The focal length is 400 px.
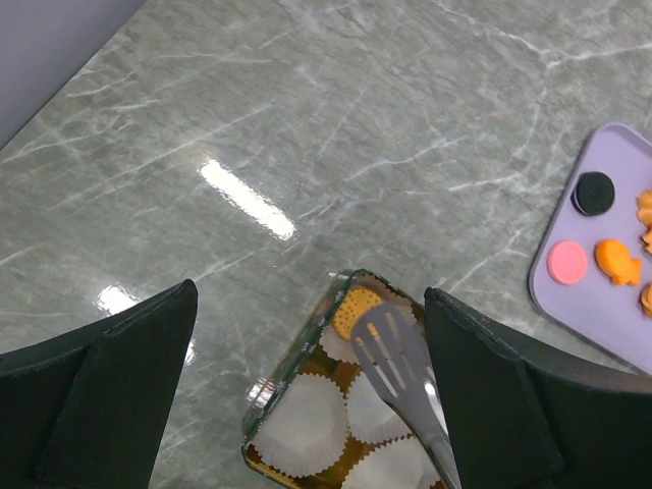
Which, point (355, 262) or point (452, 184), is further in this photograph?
point (452, 184)

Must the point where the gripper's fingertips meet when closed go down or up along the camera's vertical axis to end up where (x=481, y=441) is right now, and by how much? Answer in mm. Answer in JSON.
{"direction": "down", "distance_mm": 30}

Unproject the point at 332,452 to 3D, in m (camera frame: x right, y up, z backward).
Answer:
(0.007, -0.167, -0.322)

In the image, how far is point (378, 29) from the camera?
0.38 metres

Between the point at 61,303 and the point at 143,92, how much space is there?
0.18 m

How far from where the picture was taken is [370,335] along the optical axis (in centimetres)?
31.3

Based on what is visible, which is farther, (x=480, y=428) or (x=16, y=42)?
(x=16, y=42)

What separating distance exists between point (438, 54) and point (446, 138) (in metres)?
0.08

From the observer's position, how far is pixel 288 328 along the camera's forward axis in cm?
34.7

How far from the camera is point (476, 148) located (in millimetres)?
393

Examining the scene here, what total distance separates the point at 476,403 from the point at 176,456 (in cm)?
30.6

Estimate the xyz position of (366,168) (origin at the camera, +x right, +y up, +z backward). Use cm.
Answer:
(3.8, 7.2, -36.8)

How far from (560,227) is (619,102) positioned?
164 mm

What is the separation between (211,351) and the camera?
1.091 feet

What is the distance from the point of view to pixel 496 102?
1.314ft

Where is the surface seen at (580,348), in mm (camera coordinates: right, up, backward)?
(266, -106, -411)

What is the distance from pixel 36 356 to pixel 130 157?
282 mm

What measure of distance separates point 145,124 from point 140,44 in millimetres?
68

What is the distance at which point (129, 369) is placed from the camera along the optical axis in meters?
0.10

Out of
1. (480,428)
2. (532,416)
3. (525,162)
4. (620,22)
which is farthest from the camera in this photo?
(620,22)

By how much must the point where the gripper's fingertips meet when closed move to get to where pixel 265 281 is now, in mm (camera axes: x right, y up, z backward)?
(-45, -12, -195)

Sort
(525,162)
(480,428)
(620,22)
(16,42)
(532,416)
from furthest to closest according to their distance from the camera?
1. (620,22)
2. (525,162)
3. (16,42)
4. (480,428)
5. (532,416)

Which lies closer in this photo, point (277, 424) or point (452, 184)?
point (277, 424)

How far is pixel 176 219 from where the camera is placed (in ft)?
1.08

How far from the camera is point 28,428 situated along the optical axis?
0.215ft

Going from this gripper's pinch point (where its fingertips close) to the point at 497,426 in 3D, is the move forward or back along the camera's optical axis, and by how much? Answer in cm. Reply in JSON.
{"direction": "back", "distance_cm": 6.2}

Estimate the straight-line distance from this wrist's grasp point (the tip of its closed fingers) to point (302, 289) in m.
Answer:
0.20
